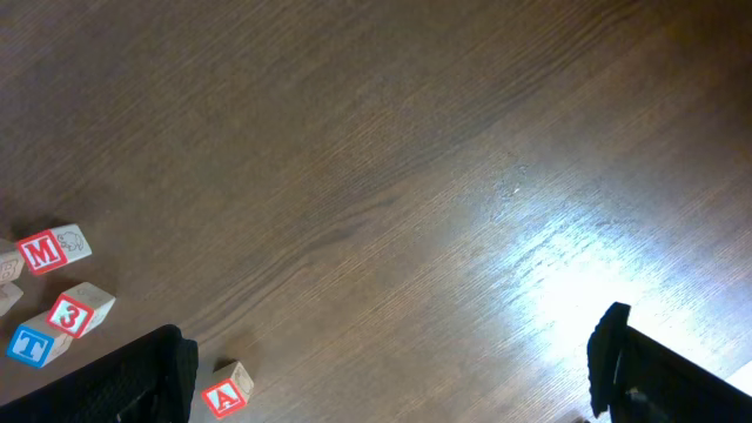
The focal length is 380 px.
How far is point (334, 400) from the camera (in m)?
0.37
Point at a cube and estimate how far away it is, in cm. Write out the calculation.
Pixel: (85, 303)
Endpoints: (59, 296), (101, 322)
Span in the image = sqrt((101 - 59)**2 + (322 - 296)**2) = 49 px
Actual span ~ 3.8 cm
Distance from the camera = focal length * actual span / span in the image = 380 * 3.8 / 49 = 29.5 cm
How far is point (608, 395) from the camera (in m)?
0.09
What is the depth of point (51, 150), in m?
0.32
